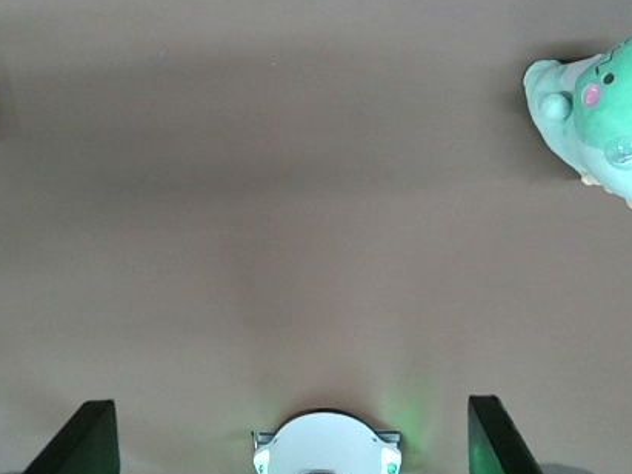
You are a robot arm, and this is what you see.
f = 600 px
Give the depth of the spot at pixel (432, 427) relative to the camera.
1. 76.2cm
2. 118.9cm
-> 1. 76.2cm
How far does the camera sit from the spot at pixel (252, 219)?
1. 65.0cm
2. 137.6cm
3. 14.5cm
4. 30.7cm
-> 1. 65.0cm
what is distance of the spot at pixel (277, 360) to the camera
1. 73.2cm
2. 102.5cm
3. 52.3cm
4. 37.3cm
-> 1. 73.2cm
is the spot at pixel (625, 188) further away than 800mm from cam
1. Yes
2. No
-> 2. No
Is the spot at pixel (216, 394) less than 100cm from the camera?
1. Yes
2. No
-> 1. Yes
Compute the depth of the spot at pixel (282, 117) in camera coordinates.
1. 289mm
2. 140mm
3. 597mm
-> 3. 597mm
